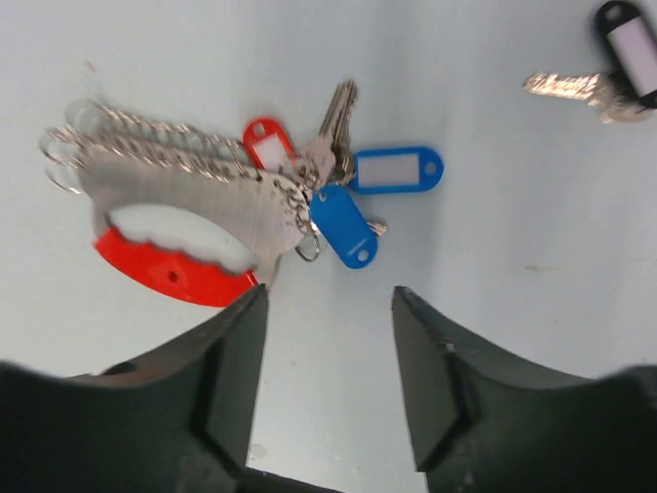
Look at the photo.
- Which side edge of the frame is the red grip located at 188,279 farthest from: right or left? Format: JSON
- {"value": "right"}
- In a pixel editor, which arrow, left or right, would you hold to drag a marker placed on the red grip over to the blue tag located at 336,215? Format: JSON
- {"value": "right"}
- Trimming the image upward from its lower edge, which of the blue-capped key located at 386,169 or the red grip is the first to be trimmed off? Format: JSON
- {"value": "the red grip"}
